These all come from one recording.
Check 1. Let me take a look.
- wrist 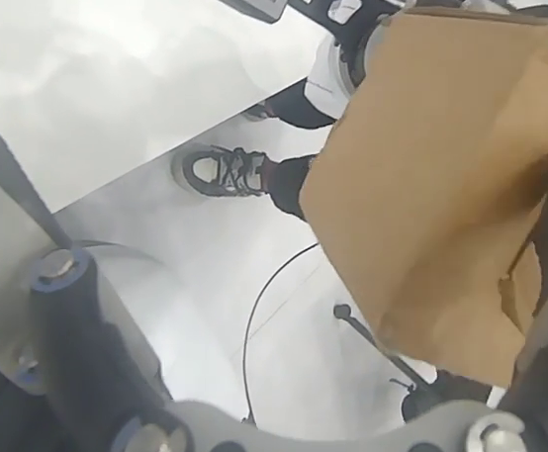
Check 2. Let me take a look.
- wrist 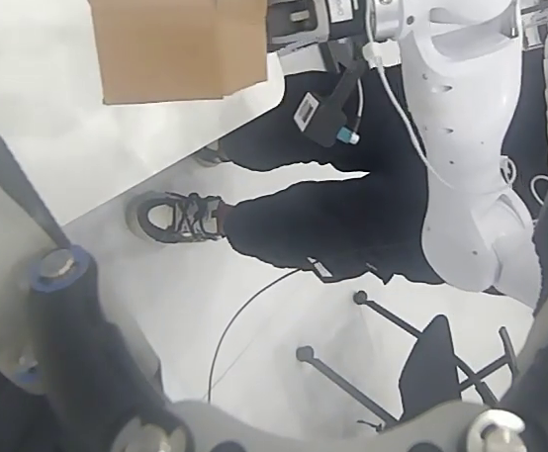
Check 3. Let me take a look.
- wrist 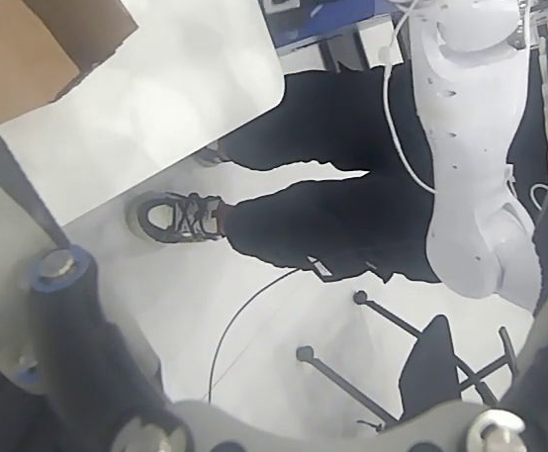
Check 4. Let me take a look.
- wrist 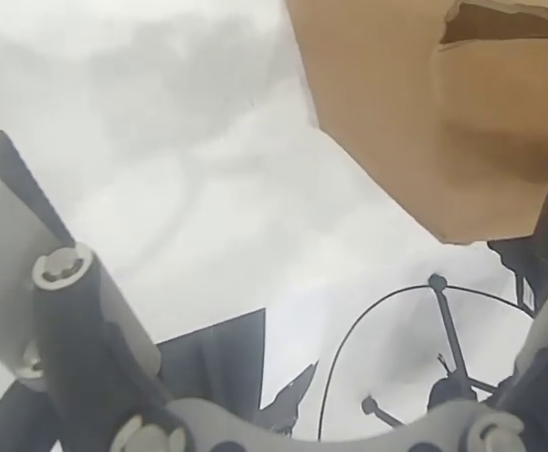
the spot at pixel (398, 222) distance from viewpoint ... 0.266 m.
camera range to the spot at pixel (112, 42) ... 0.149 m.
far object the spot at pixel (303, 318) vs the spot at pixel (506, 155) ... The spot at pixel (303, 318).
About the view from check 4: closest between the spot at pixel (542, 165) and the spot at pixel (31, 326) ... The spot at pixel (31, 326).
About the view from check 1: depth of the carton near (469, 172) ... 0.099 m.
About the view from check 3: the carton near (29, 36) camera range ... 0.320 m.
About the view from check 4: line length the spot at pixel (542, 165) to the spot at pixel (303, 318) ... 0.779 m.
